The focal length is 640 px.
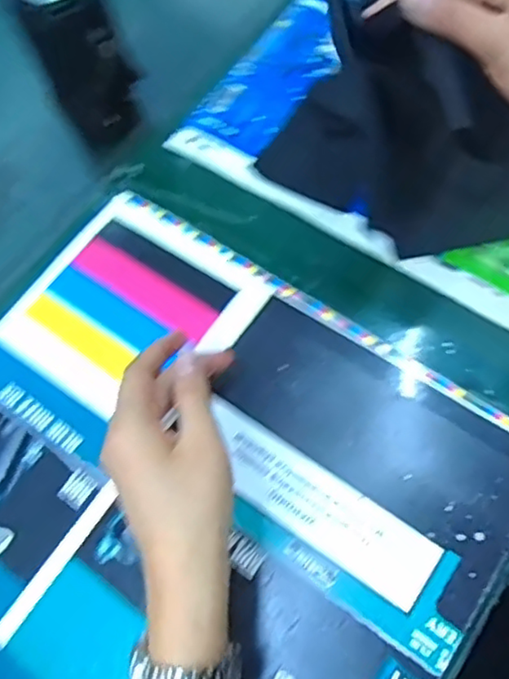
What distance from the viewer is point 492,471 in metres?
0.392

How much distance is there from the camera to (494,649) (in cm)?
45.0

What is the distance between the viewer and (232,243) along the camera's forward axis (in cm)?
48.0

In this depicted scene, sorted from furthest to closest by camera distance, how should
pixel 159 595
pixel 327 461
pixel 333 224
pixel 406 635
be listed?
pixel 333 224
pixel 327 461
pixel 406 635
pixel 159 595

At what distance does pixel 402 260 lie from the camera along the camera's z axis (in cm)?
45.8

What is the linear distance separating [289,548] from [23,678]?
0.550 ft

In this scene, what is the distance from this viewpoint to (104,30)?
0.448 metres

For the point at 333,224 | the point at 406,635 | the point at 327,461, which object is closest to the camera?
the point at 406,635

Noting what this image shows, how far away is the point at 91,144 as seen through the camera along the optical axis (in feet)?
1.757

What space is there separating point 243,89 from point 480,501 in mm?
376

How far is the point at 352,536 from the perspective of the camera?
387mm

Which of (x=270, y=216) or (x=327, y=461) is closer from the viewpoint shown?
(x=327, y=461)

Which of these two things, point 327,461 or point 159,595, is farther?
point 327,461

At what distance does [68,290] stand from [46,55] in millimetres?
168

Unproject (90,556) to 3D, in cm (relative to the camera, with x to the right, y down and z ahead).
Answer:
(-10.2, 13.4, 40.2)

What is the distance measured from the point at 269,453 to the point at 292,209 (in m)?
0.188

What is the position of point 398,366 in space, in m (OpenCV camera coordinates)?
(0.097, 0.018, 0.428)

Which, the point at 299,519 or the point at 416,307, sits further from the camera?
the point at 416,307

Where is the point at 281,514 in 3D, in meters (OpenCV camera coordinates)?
(0.017, 0.109, 0.398)

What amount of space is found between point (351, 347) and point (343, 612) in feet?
0.550

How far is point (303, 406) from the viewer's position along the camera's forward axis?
425 millimetres

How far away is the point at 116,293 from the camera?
0.471m
